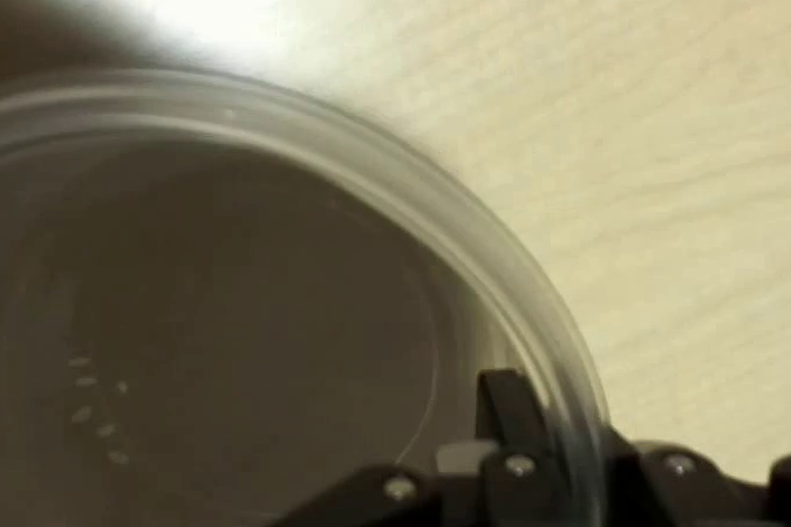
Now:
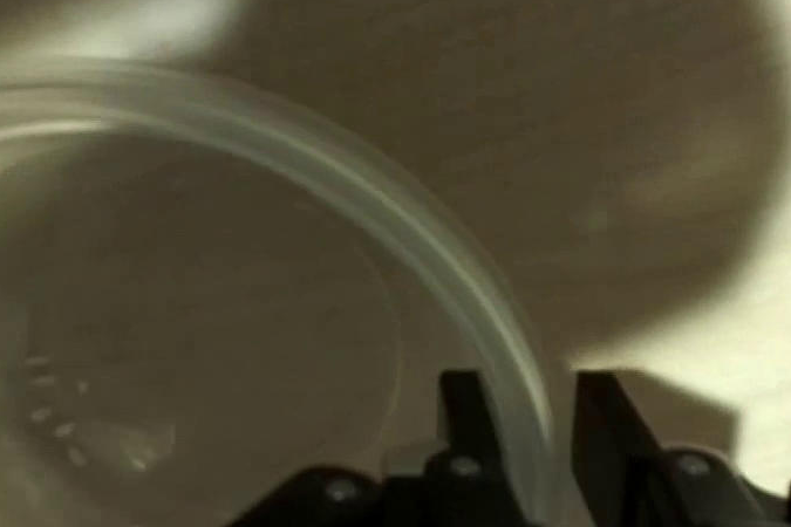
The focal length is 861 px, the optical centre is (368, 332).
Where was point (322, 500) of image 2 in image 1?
on the gripper
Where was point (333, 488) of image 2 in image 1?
on the gripper
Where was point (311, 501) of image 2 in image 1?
on the gripper
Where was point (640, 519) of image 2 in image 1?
on the gripper
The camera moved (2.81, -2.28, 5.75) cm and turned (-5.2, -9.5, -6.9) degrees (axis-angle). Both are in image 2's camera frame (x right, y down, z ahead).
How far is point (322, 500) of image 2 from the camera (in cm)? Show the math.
Same point in image 1: it moves with the camera, so can't triangulate
Estimated depth ≈ 12.1 cm
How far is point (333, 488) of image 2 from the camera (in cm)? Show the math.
Same point in image 1: it moves with the camera, so can't triangulate
Estimated depth ≈ 12.3 cm
